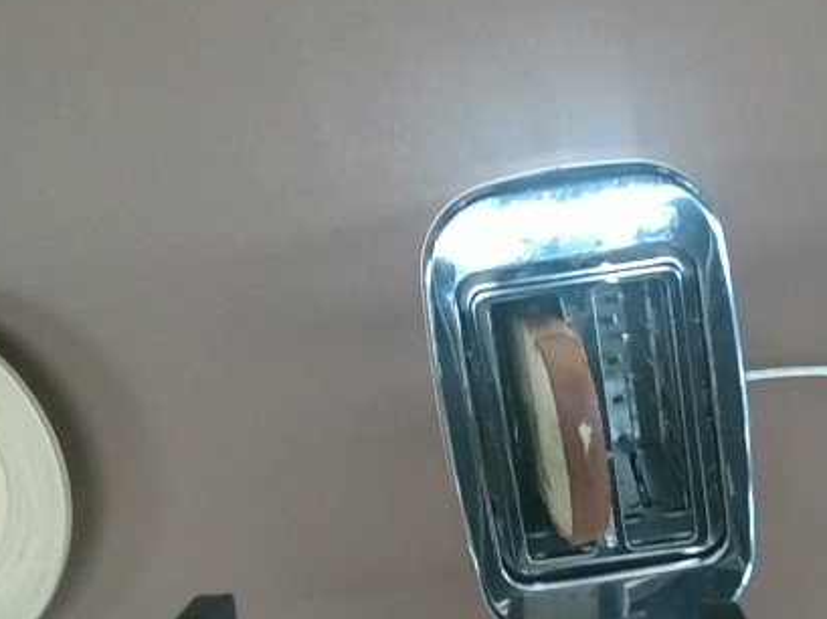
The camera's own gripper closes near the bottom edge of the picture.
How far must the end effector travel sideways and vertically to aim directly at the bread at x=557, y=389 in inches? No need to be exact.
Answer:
Getting the TCP in line with the bread at x=557, y=389 takes 1 inch right and 1 inch up.
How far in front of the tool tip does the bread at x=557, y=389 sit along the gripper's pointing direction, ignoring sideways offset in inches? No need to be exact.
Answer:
Moving straight along its axis, the tool tip reaches the level of the bread at x=557, y=389 after 7 inches.
